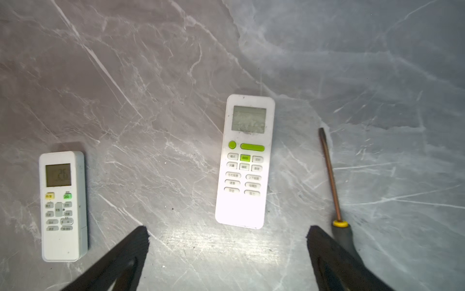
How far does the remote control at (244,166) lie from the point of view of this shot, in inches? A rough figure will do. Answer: 7 in
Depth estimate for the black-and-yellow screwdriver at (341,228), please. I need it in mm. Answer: 171 mm
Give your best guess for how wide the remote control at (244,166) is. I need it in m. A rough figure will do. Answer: 0.06 m
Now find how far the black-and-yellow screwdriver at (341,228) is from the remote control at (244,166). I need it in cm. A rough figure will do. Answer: 12 cm
